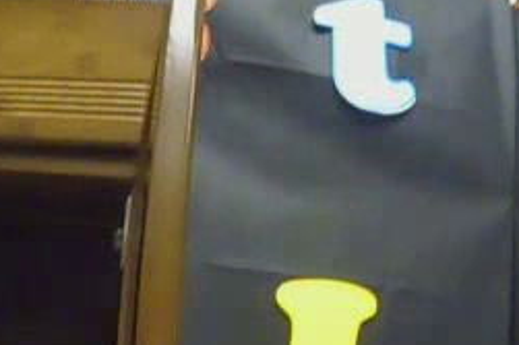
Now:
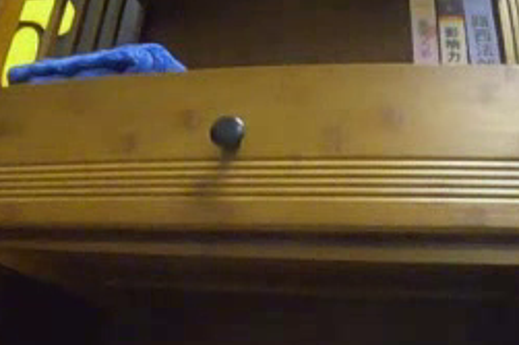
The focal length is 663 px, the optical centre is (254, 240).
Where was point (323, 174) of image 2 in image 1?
out of view
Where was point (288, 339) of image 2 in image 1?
out of view
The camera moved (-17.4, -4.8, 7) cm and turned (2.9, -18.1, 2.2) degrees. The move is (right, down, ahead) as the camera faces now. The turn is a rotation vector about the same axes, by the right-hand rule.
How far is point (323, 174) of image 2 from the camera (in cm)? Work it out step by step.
Same point in image 1: out of view, so can't triangulate
Estimated depth ≈ 46.8 cm
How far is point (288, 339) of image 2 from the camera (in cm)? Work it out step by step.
Same point in image 1: out of view, so can't triangulate
Estimated depth ≈ 81.4 cm
